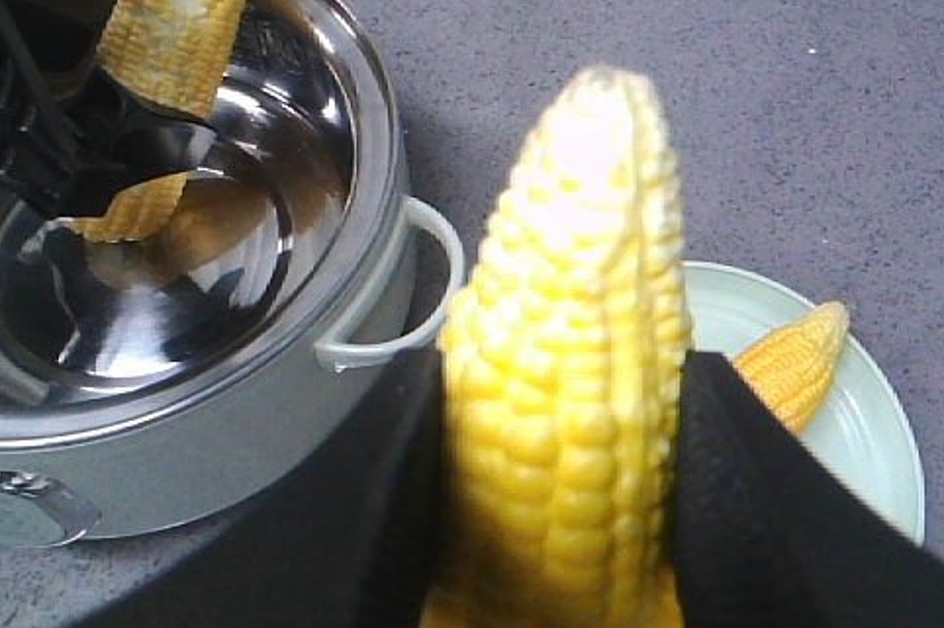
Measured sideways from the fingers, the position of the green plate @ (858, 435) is 0.14m right.
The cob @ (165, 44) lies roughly 0.33m from the fingertips.
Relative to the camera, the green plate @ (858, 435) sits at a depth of 0.44m.
